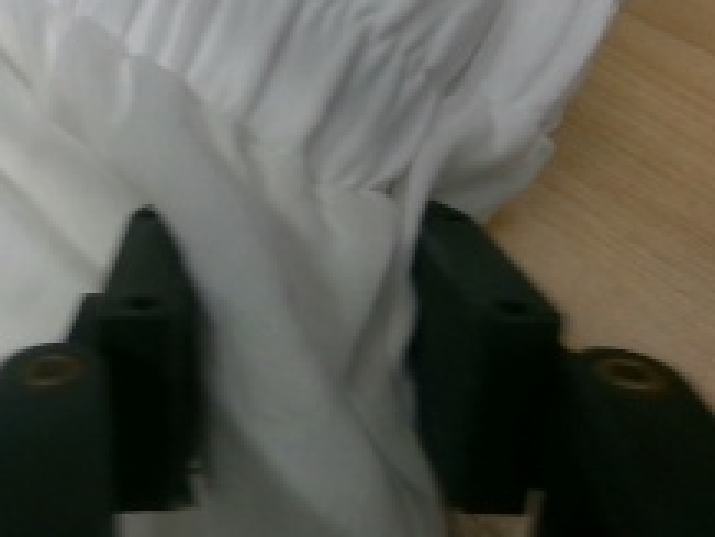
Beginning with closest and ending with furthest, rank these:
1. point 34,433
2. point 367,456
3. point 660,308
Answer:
point 34,433 < point 367,456 < point 660,308

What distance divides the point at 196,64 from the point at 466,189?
4.1 centimetres

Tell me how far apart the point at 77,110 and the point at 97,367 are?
0.043 meters

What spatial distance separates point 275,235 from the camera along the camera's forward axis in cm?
8.9

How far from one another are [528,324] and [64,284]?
0.056 metres

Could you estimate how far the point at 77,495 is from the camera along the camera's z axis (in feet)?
0.175

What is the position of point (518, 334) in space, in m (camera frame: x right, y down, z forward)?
(0.015, 0.006, 0.075)

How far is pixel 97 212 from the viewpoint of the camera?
0.092 m

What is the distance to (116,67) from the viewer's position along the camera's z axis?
95mm

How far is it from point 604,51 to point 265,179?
2.96 inches

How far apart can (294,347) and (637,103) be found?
0.083 metres

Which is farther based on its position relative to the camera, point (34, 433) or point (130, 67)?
point (130, 67)

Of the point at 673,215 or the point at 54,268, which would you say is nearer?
the point at 54,268

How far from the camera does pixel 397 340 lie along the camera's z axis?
90 mm

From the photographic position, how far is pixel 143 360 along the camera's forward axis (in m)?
0.071

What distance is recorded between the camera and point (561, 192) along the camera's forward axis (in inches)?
4.75

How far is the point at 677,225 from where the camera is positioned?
12.6 centimetres

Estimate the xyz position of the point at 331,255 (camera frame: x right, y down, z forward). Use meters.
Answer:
(-0.004, -0.002, 0.091)

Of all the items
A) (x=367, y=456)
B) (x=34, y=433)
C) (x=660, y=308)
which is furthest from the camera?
(x=660, y=308)

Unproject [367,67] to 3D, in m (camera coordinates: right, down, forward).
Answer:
(0.001, -0.027, 0.098)

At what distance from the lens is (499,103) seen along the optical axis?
0.101m
